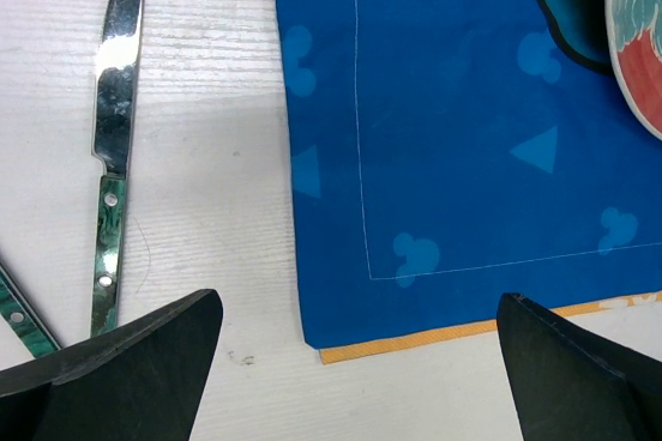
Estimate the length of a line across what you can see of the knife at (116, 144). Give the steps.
Physical span: about 1.8 cm
Edges: (93, 142), (131, 146)
Span in pixels = sqrt((131 - 93)^2 + (146 - 142)^2) = 38 px
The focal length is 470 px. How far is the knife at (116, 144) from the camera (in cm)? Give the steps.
Distance from the camera = focal length * physical span / span in pixels = 470 * 1.8 / 38 = 22.3 cm
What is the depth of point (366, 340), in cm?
31.4
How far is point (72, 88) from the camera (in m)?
0.230
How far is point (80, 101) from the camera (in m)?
0.232
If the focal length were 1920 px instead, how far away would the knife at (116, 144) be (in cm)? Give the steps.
Distance from the camera = focal length * physical span / span in pixels = 1920 * 1.8 / 38 = 90.9 cm
